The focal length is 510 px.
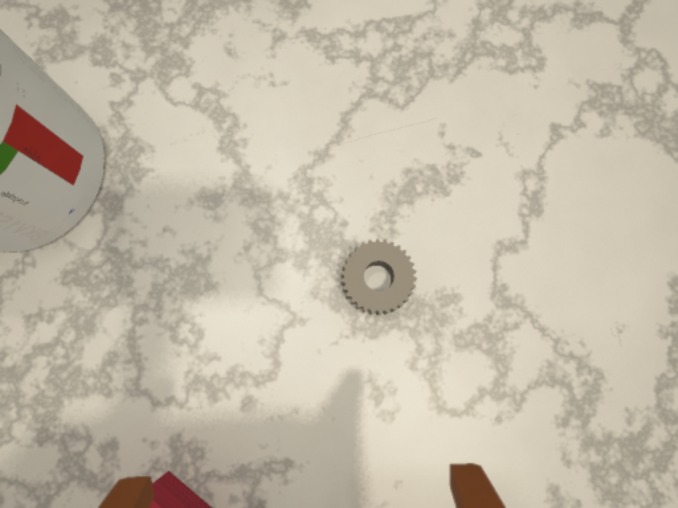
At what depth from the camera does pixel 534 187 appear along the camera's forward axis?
223mm

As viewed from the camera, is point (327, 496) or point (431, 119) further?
point (431, 119)

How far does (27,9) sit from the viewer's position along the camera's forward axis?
235 mm

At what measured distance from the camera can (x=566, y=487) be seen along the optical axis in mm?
200

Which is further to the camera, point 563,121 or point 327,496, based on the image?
point 563,121

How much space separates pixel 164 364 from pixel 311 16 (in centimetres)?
16.9

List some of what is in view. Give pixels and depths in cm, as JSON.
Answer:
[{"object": "gear", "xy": [383, 259], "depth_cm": 20.4}]

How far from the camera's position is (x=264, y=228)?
0.22m

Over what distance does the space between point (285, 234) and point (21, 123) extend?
0.333 feet

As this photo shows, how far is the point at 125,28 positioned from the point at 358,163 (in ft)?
0.41

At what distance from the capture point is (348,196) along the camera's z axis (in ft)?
0.72

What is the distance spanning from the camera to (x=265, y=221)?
0.22m

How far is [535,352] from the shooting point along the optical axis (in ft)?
0.69

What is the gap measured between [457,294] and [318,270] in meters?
0.06

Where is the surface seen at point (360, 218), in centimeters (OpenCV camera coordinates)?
(0.9, -1.5, 21.9)

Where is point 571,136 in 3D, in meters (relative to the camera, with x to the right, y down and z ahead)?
(0.104, -0.052, 0.227)

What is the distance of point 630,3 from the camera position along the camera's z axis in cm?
24.0

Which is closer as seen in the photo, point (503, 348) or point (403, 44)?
point (503, 348)
